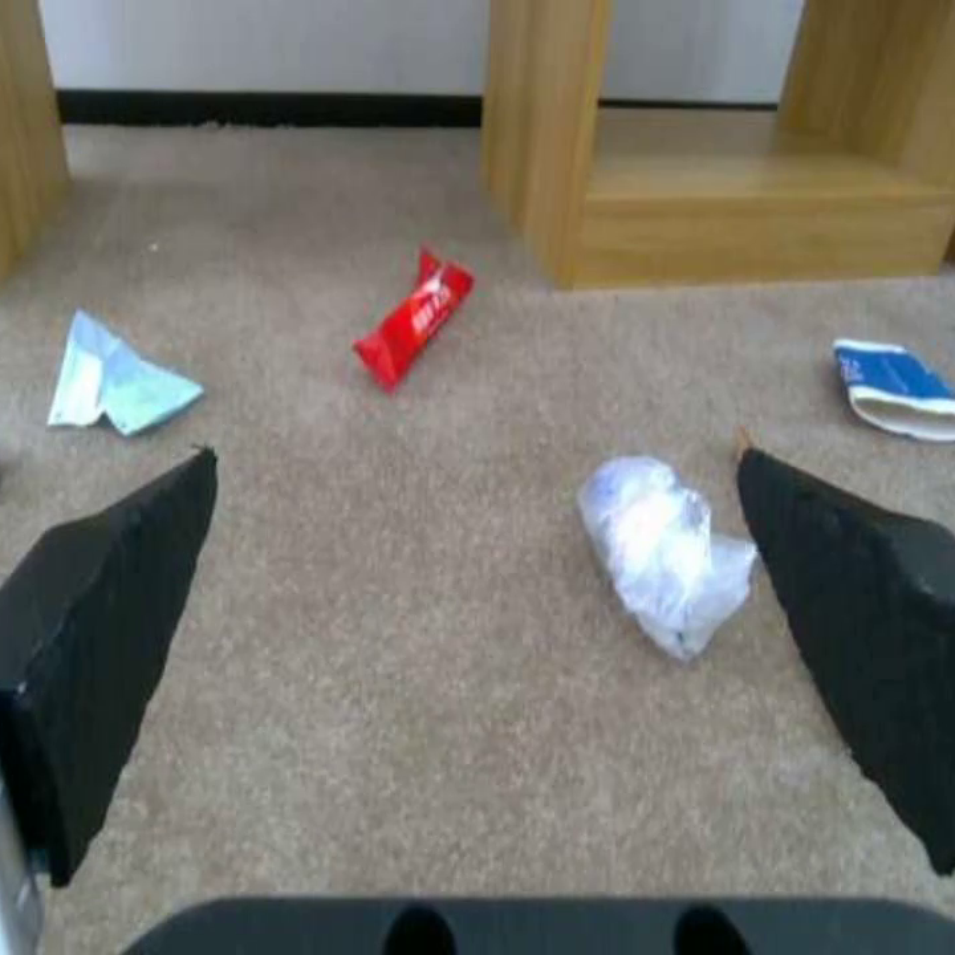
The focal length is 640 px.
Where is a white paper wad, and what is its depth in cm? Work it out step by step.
Location: (666, 551)
Edge pixels: (585, 483), (728, 615)
Size in pixels = √((728 − 585)² + (615 − 483)²) = 195 px
Physical size ≈ 12.7 cm
Distance from the camera = focal length × physical size ÷ size in pixels = 640 × 12.7 ÷ 195 = 41.7 cm
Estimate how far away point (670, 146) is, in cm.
95.3
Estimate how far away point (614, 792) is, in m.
0.361
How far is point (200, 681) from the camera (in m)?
0.396
